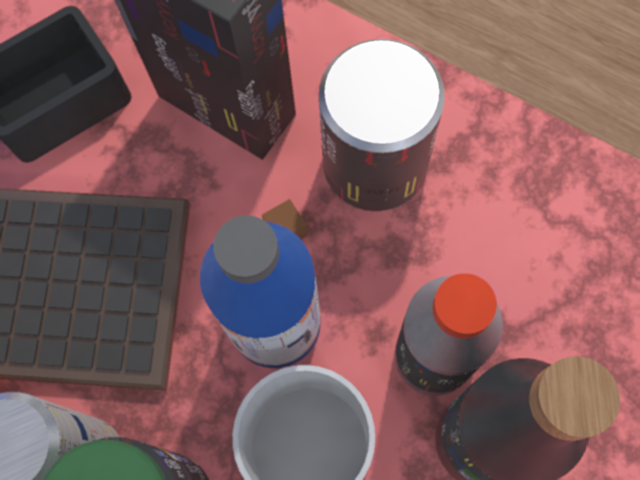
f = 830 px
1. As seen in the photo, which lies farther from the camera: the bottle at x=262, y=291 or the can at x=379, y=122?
can
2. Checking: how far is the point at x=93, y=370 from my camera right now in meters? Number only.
0.539
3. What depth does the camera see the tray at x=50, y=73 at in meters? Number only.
0.617
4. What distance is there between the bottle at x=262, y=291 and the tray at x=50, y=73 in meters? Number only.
0.306
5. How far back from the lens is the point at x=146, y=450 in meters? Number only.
0.412
